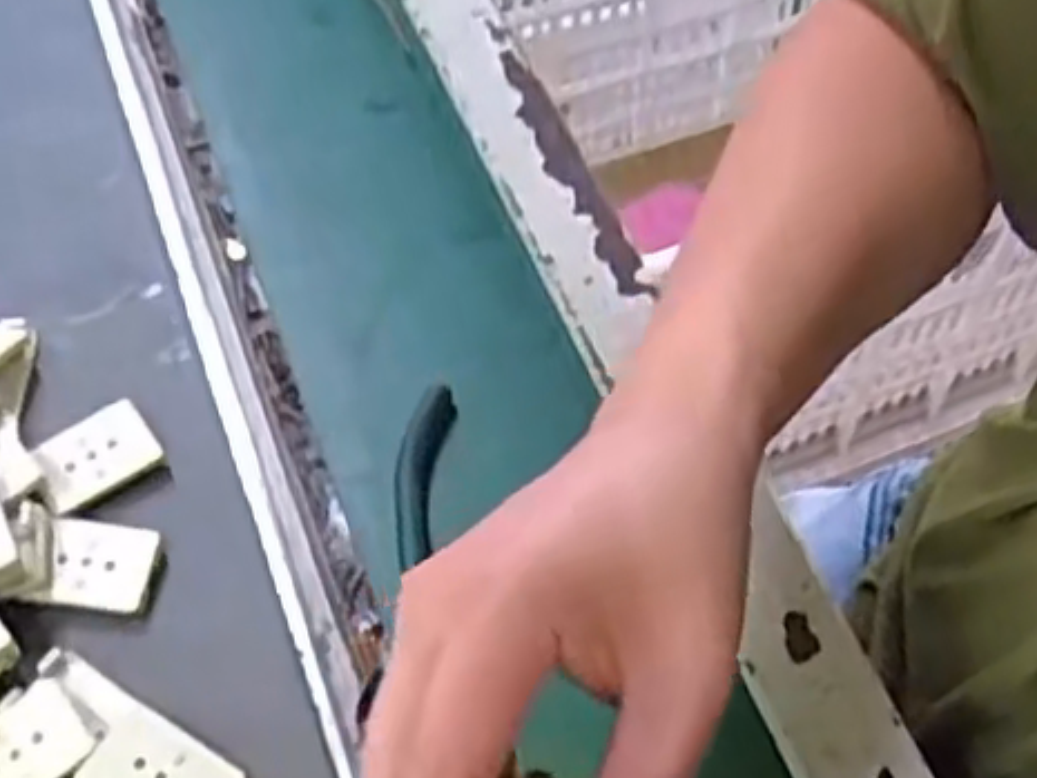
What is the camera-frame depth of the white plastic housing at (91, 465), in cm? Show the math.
Edges: (41, 494), (151, 429)
Actual size parallel to the image plane ≈ 4.0 cm
Apparent size = sqrt((151 - 41)^2 + (494 - 429)^2) = 128 px
Focal length ≈ 1310 px
Distance from the camera = focal length * actual size / apparent size = 1310 * 4.0 / 128 = 40.9 cm
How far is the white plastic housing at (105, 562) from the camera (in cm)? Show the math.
Edges: (52, 566), (160, 566)
Actual size parallel to the image plane ≈ 3.2 cm
Apparent size = 160 - 52 = 108 px
Distance from the camera = focal length * actual size / apparent size = 1310 * 3.2 / 108 = 38.8 cm
